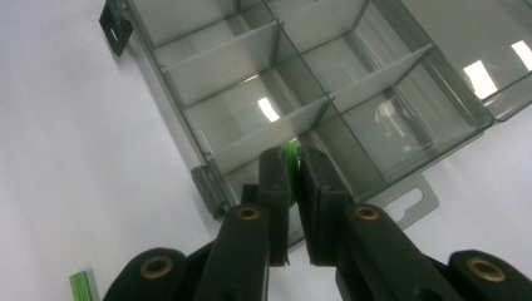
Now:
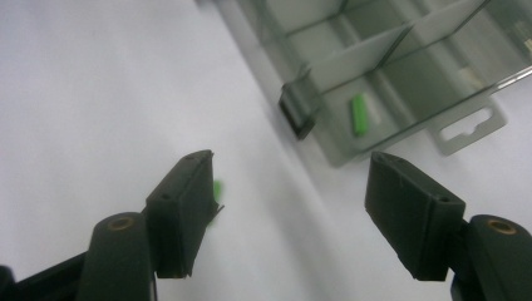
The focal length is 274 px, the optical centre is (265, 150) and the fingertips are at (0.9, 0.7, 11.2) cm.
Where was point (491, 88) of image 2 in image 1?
[423, 166]
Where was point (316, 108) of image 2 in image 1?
[221, 202]
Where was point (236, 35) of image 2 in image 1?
[157, 97]
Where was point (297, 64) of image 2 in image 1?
[199, 152]
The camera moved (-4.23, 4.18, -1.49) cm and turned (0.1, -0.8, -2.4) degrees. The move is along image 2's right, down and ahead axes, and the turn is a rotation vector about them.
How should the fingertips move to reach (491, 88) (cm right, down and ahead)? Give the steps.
Match in image 1: (423, 166)
Lens distortion: small
Without the rotation = (423, 166) rotated by (-0.1, 0.8, 2.4) degrees = (427, 173)
Shift in y = 173 - 88 = 85 px
Pixels from centre = 173 - 150 = 23 px
Depth = (focal length · move down - pixels from centre · move ahead) / shift = (274 · 4.18 - 23 · (-1.49)) / 85 = (1145.32 - (-34.27)) / 85 = 1179.59 / 85 = 13.9 cm
Right of the camera = (x - centre x) · depth / focal length = (491 - 265) · 13.9 / 274 = 11.5 cm
Down from the camera = (y - centre y) · depth / focal length = (88 - 150) · 13.9 / 274 = -3.1 cm
Offset = (right, down, depth) - fingertips = (11.5, -3.1, 13.9) - (0.9, 0.7, 11.2) = (10.6, -3.8, 2.7) cm
Would the fingertips close on that exact spot? no
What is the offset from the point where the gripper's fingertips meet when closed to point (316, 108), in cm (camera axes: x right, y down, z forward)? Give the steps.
Match in image 1: (221, 202)
Lens distortion: small
Without the rotation = (221, 202) rotated by (-0.1, 0.8, 2.4) degrees = (223, 201)
Shift in x = 223 - 316 = -93 px
Pixels from centre = 223 - 265 = -42 px
Depth = (focal length · move right - pixels from centre · move ahead) / shift = (274 · (-4.23) - (-42) · (-1.49)) / (-93) = (-1159.02 - 62.58) / (-93) = -1221.6 / (-93) = 13.1 cm
Right of the camera = (x - centre x) · depth / focal length = (316 - 265) · 13.1 / 274 = 2.4 cm
Down from the camera = (y - centre y) · depth / focal length = (108 - 150) · 13.1 / 274 = -2.0 cm
Offset = (right, down, depth) - fingertips = (2.4, -2.0, 13.1) - (0.9, 0.7, 11.2) = (1.5, -2.7, 1.9) cm
Would the fingertips close on that exact spot? no
